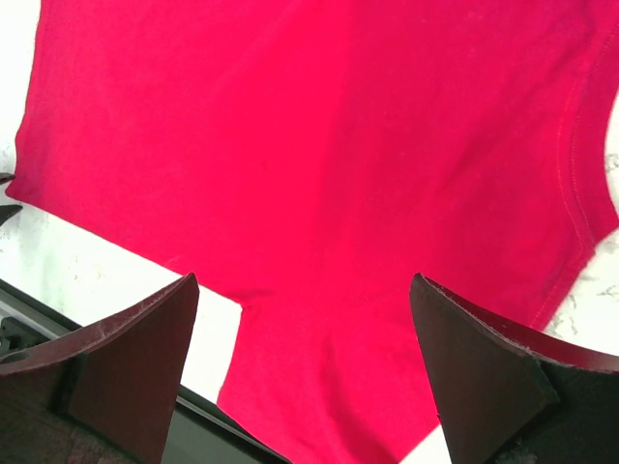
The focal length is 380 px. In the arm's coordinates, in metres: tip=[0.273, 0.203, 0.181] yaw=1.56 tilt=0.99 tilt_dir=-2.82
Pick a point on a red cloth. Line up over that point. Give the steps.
Red cloth: at (306, 154)
Spot straight below the gripper: (396, 267)
Error right in the image ≈ -0.074 m
Error up in the image ≈ 0.096 m
Image right, in the arm's axes = (cos(yaw), sin(yaw)) = (cos(1.56), sin(1.56)) = (0.011, 1.000)
Image up, in the arm's axes = (-sin(yaw), cos(yaw)) = (-1.000, 0.011)
Move = error right × image right + error up × image up = -0.074 × (0.011, 1.000) + 0.096 × (-1.000, 0.011) = (-0.097, -0.073) m
Target = tip + move = (0.273, 0.203) + (-0.097, -0.073) = (0.176, 0.130) m
Distance to move = √((-0.097)² + (-0.073)²) = 0.121 m
Lined up already (within 0.02 m)? 0.121 ≥ 0.02, so no
